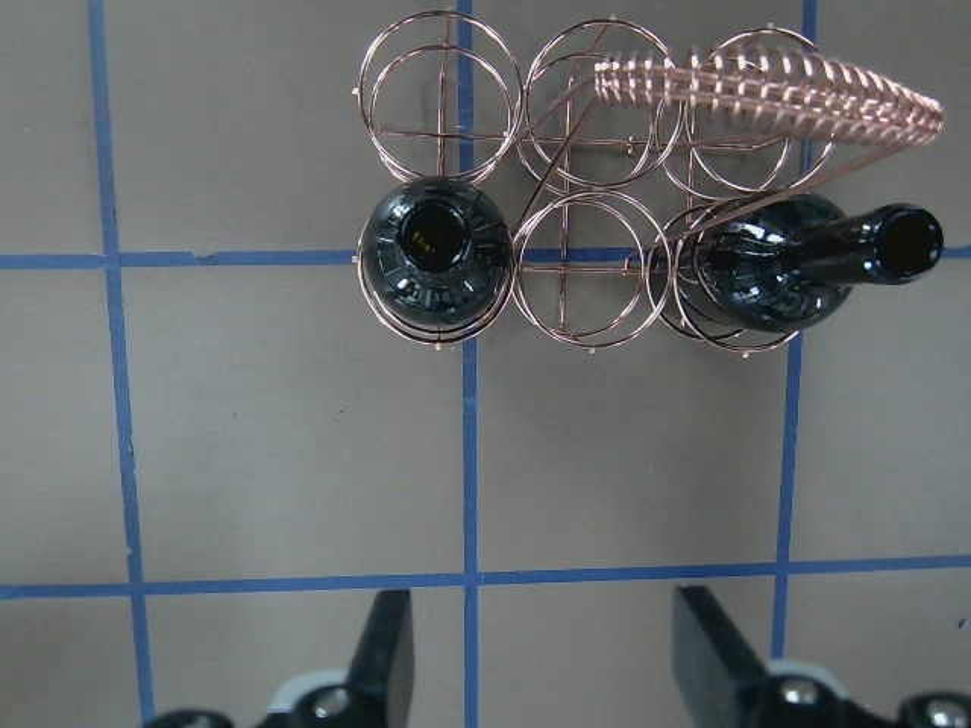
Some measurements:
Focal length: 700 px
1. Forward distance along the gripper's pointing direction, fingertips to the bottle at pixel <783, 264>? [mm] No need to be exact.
167
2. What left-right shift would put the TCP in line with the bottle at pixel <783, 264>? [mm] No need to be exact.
right: 121
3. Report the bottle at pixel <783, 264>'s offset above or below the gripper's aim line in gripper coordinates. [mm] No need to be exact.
up: 89
